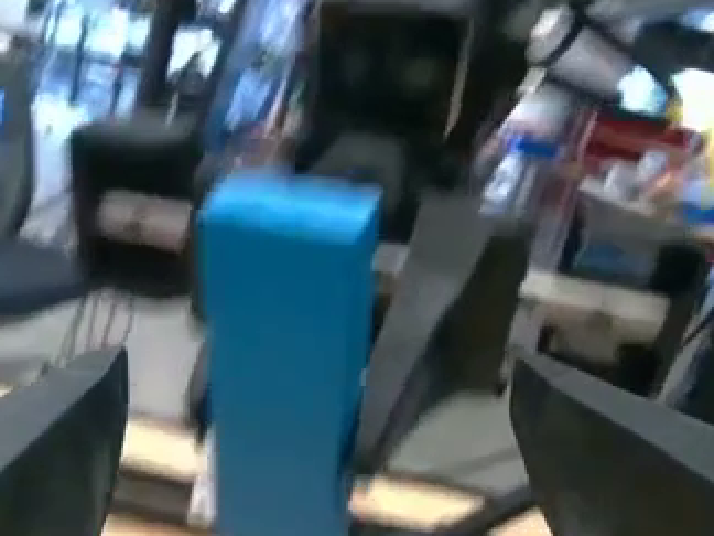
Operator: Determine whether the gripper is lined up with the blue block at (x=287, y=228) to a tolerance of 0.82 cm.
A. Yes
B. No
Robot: B
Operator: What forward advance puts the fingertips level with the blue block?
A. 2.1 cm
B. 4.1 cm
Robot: A
